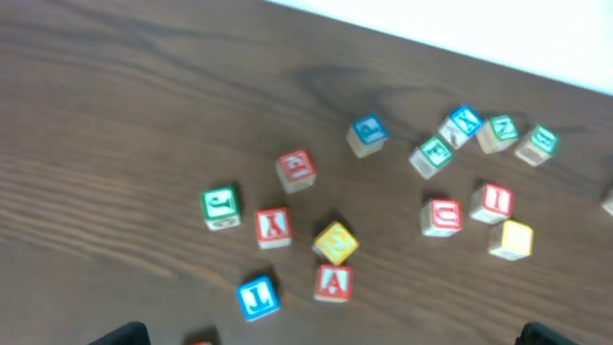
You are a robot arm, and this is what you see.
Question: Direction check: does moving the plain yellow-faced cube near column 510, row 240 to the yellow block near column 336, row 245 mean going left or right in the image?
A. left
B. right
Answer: A.

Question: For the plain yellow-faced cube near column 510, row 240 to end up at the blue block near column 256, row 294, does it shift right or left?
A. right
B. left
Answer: B.

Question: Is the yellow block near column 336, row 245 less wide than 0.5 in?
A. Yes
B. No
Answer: B.

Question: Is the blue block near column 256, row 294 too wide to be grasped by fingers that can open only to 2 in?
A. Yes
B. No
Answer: B.

